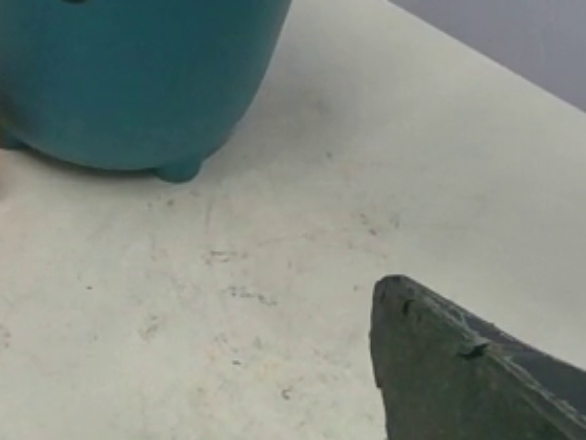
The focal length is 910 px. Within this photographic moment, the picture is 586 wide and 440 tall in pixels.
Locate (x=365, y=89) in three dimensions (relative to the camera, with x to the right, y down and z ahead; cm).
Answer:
(5.3, -10.2, 71.9)

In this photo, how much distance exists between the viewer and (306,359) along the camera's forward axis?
515 millimetres

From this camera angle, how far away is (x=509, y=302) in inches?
23.30

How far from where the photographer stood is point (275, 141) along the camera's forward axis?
646 millimetres

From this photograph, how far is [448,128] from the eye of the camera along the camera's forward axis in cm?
70.9

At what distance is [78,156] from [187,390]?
161mm

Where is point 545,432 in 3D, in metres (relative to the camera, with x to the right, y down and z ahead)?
(0.023, 0.020, 0.091)

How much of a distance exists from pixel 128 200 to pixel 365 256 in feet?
0.500

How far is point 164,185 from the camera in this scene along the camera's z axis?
58.3 cm

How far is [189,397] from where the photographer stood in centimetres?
47.7

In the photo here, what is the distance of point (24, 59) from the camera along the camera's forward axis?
0.491 meters

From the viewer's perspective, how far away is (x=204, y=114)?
543 millimetres

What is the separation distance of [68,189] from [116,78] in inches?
3.91

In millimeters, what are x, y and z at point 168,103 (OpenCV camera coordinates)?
(-73, -67, 518)

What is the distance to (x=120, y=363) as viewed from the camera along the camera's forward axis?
0.478 metres

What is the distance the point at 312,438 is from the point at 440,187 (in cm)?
23.9
